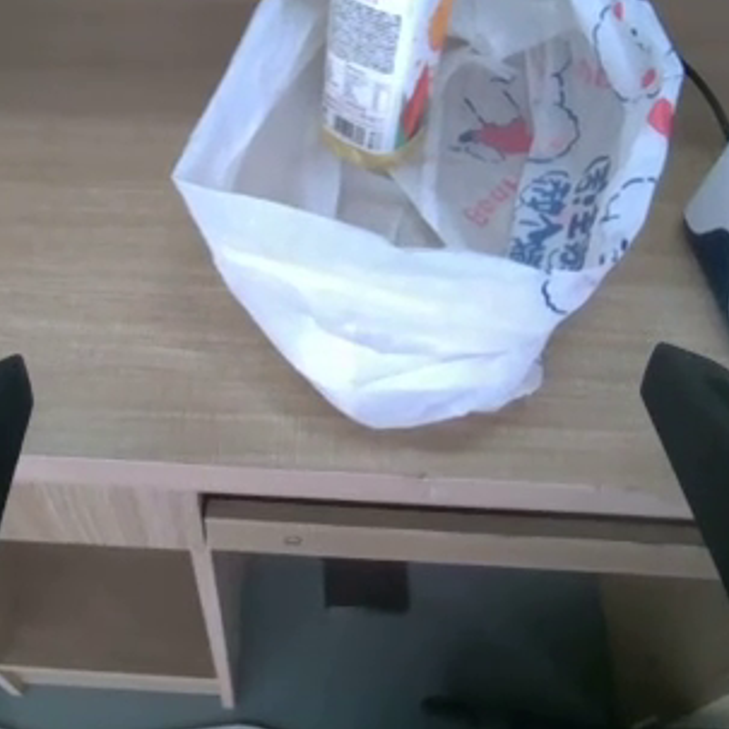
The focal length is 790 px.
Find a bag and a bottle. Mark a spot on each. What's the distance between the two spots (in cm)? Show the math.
Bag: at (412, 275), depth: about 35.7 cm
Bottle: at (390, 73), depth: about 45.1 cm
Offset in the image plane: about 13.3 cm
Depth offset = 45.1 - 35.7 = 9.4 cm
Total distance = sqrt(offset in the image plane^2 + depth offset^2) = sqrt(13.3^2 + 9.4^2) = 16.3 cm
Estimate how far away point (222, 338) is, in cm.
43.5
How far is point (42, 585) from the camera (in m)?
0.95
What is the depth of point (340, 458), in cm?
39.6
